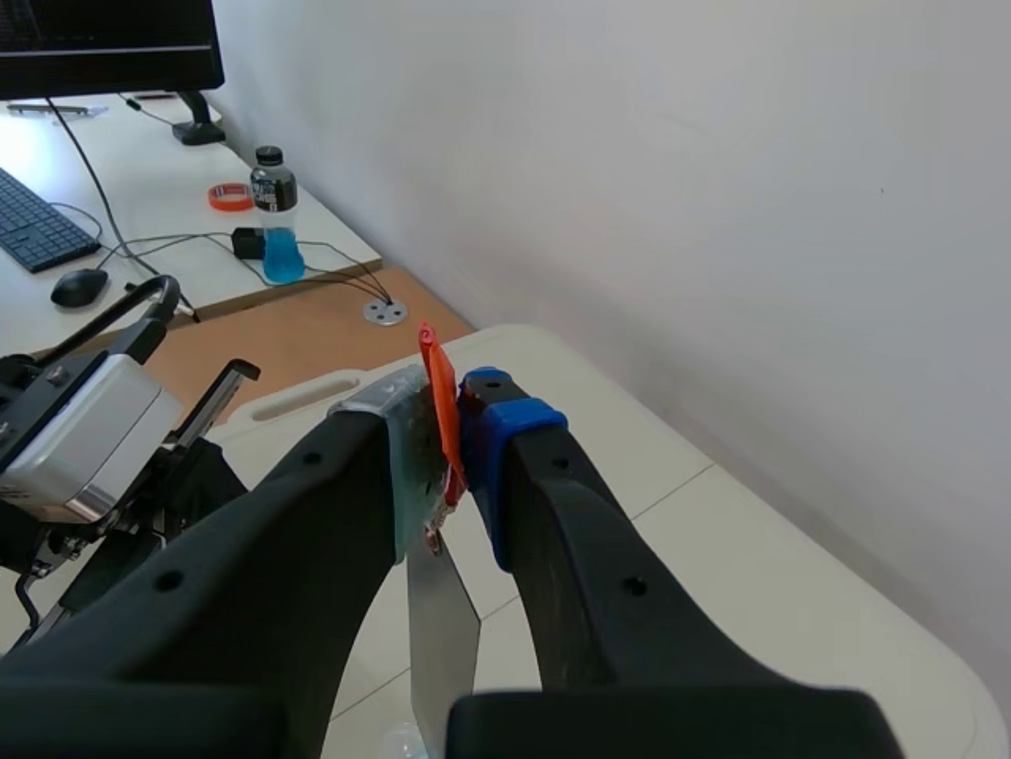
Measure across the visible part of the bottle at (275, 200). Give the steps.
True size: about 23.1 cm
Opposite edges: (270, 145), (283, 282)
Apparent size = sqrt((283 - 270)^2 + (282 - 145)^2) = 138 px
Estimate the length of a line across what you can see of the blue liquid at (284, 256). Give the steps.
True size: about 9.2 cm
Opposite edges: (284, 228), (284, 282)
Apparent size = 282 - 228 = 54 px
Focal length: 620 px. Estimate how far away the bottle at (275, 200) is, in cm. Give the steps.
Distance = focal length * true size / apparent size = 620 * 23.1 / 138 = 103.8 cm
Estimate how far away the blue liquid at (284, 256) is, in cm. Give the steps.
Distance = focal length * true size / apparent size = 620 * 9.2 / 54 = 105.6 cm
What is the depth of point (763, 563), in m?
0.490
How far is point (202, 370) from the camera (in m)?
0.899
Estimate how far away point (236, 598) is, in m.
0.065
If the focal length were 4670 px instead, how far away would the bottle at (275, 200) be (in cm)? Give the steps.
Distance = focal length * true size / apparent size = 4670 * 23.1 / 138 = 781.7 cm
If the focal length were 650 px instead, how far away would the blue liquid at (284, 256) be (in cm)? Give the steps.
Distance = focal length * true size / apparent size = 650 * 9.2 / 54 = 110.7 cm
